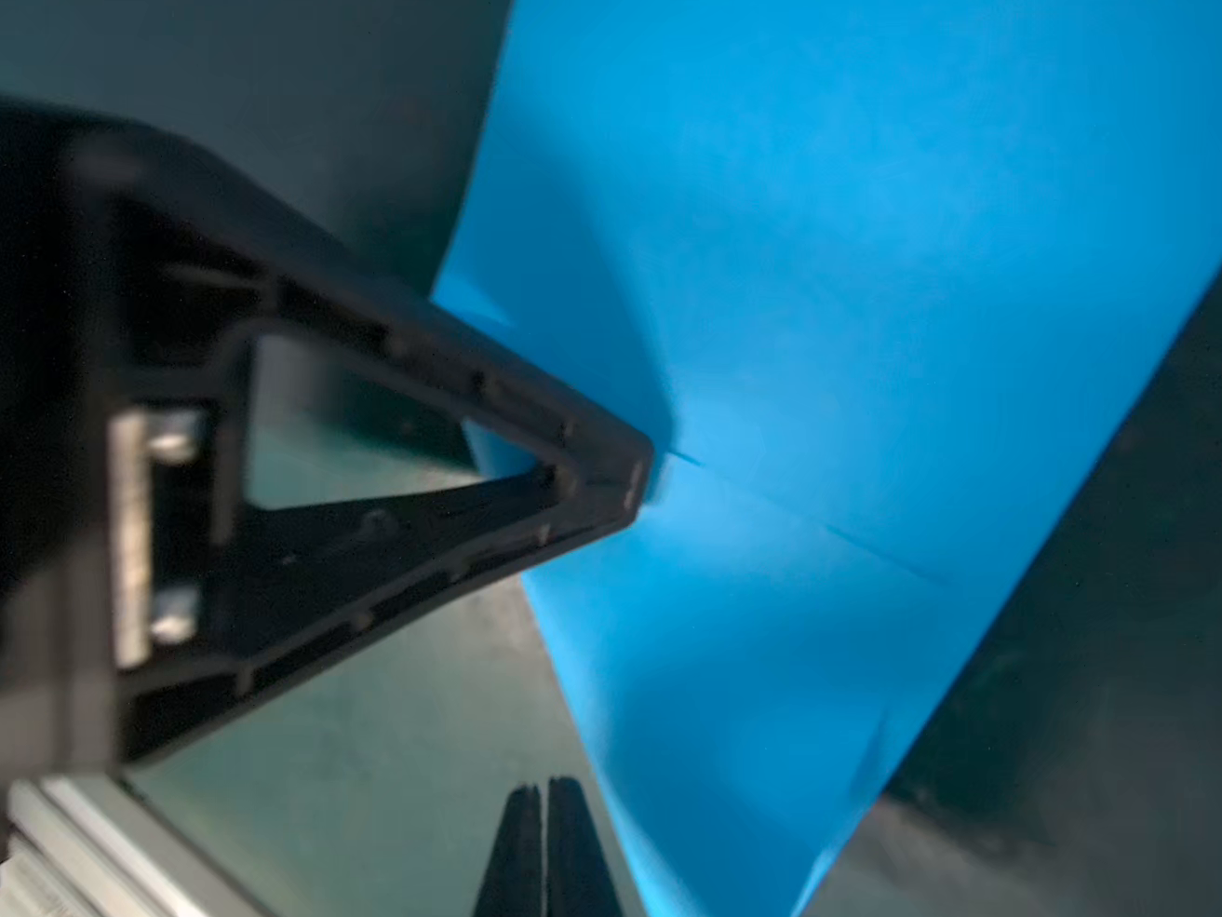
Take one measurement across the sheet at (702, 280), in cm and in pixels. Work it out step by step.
Actual size ~ 10.1 cm
Opposite edges: (481, 142), (1065, 507)
Size in the image = sqrt((1065 - 481)**2 + (507 - 142)**2) = 689 px
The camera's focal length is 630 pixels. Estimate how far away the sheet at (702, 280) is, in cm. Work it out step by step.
Depth = focal length * actual size / size in the image = 630 * 10.1 / 689 = 9.2 cm
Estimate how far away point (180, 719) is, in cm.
7.1
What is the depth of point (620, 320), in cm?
10.4
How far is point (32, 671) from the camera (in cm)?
6.1
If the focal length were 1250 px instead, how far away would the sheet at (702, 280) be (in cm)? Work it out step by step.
Depth = focal length * actual size / size in the image = 1250 * 10.1 / 689 = 18.3 cm
